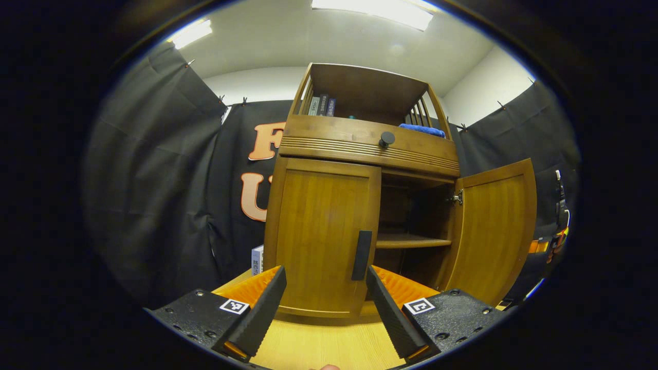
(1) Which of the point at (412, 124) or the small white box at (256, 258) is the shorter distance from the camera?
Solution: the small white box at (256, 258)
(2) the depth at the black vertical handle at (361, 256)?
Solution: approximately 34 cm
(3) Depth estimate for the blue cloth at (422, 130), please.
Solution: approximately 46 cm
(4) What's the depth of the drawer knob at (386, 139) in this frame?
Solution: approximately 38 cm
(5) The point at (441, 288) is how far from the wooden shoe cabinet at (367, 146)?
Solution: approximately 57 cm
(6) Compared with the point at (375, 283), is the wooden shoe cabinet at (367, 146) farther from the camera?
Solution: yes
